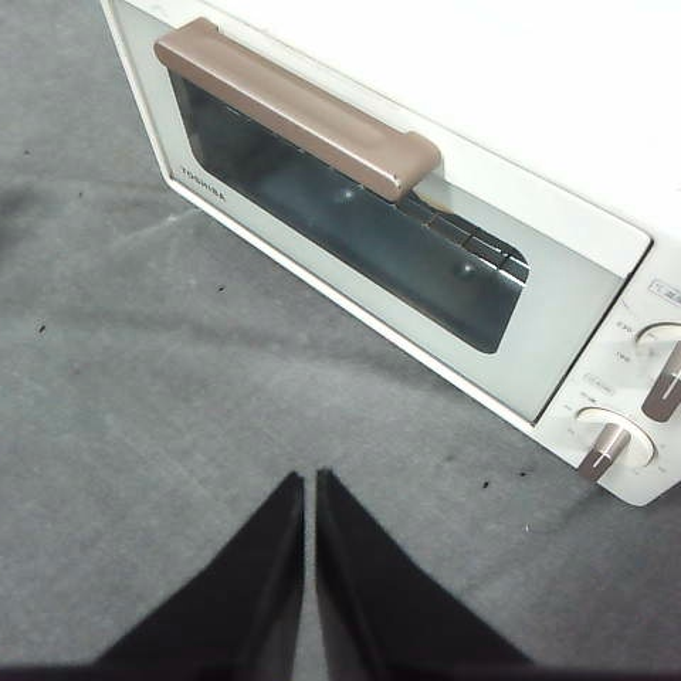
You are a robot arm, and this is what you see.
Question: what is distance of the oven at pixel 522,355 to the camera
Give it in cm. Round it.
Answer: Its depth is about 31 centimeters.

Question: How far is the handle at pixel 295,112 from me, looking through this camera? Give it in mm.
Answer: Roughly 258 millimeters.

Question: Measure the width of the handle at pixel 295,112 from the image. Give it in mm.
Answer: Looks like 24 millimeters.

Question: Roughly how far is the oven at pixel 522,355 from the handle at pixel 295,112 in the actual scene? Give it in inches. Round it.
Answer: Just about 6 inches.

